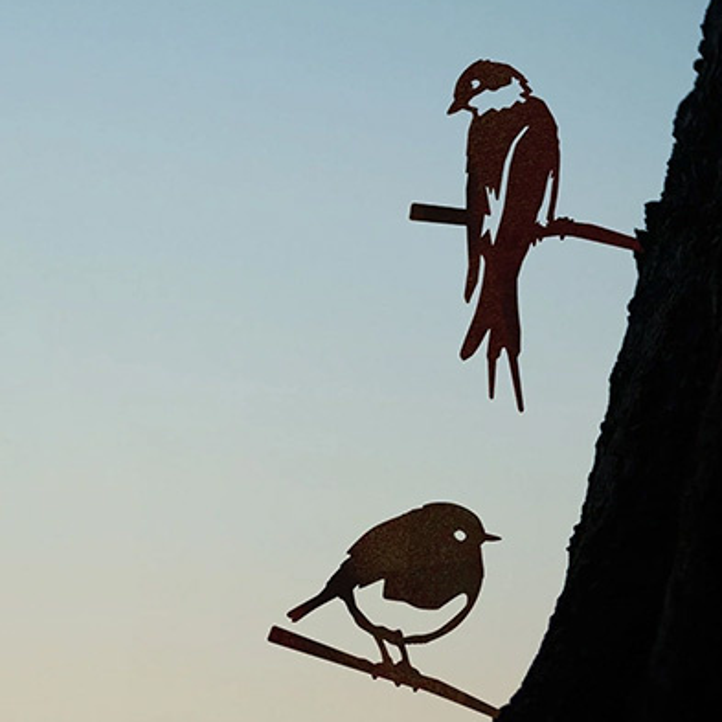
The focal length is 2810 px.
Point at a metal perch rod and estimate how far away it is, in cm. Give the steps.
Location: (377, 671)
Opposite edges: (270, 632), (498, 711)
Size in the image = √((498 - 270)² + (711 - 632)²) = 241 px
Real size ≈ 14.0 cm
Depth = focal length · real size / size in the image = 2810 · 14.0 / 241 = 163.2 cm
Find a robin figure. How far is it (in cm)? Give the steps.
Location: (410, 574)
Opposite edges: (293, 620), (480, 528)
Size in the image = √((480 - 293)² + (620 - 528)²) = 208 px
Real size ≈ 12.4 cm
Depth = focal length · real size / size in the image = 2810 · 12.4 / 208 = 167.5 cm
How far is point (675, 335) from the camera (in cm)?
133.7
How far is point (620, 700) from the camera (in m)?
1.294
